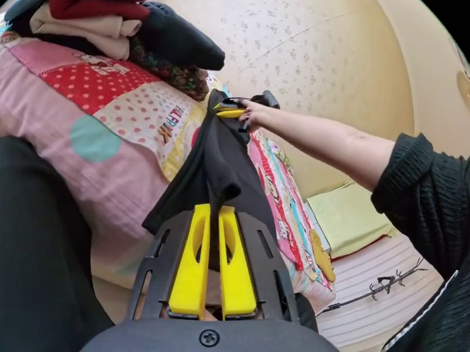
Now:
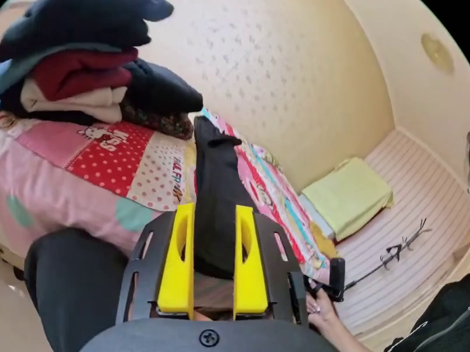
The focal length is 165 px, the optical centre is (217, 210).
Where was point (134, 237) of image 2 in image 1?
[86, 170]
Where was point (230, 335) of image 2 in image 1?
on the gripper
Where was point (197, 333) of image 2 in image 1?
on the gripper
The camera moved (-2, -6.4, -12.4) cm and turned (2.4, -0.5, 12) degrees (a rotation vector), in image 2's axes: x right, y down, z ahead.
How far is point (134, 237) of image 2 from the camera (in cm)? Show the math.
Match in image 1: (86, 170)
Lens distortion: too large to triangulate
Depth by eye ≈ 30.4 cm
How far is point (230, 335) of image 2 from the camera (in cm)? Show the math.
Match in image 1: it moves with the camera, so can't triangulate
Depth by eye ≈ 4.7 cm
